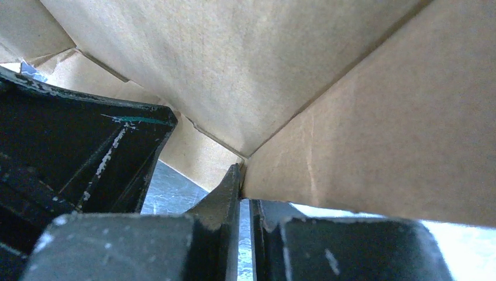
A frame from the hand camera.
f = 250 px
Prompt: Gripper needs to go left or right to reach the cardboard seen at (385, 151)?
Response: Right

